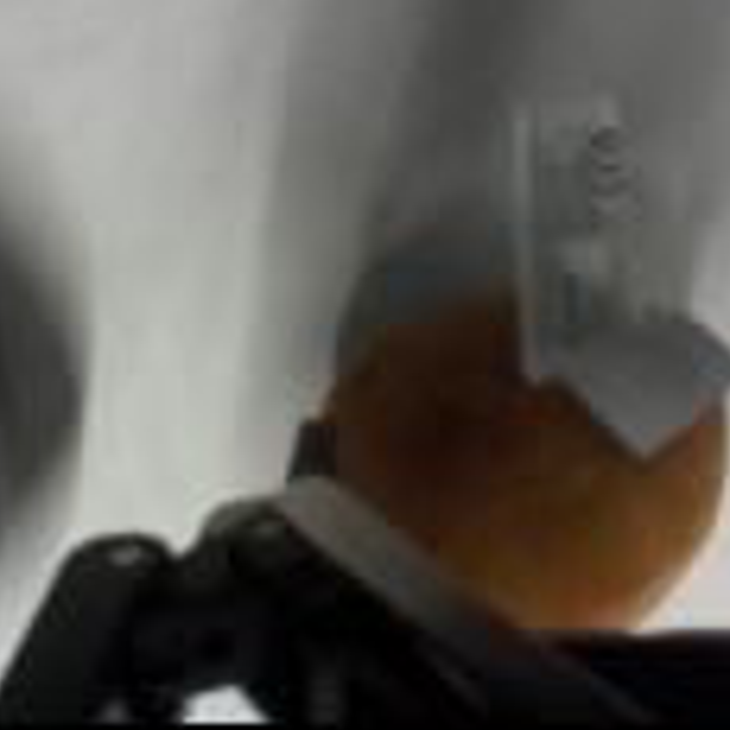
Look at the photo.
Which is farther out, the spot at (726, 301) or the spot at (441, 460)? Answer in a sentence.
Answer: Checking the spot at (726, 301) against the spot at (441, 460), the farther from the camera turns out to be the spot at (726, 301).
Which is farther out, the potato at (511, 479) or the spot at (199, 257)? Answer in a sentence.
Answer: Checking the potato at (511, 479) against the spot at (199, 257), the farther from the camera turns out to be the spot at (199, 257).
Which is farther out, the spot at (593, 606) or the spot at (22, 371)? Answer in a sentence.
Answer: Checking the spot at (593, 606) against the spot at (22, 371), the farther from the camera turns out to be the spot at (22, 371).
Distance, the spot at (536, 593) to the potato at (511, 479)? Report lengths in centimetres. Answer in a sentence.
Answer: The actual distance between the spot at (536, 593) and the potato at (511, 479) is close to 2.5 centimeters.
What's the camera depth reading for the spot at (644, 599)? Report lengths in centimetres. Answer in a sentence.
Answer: The range from the camera to the spot at (644, 599) is 17.0 centimeters.
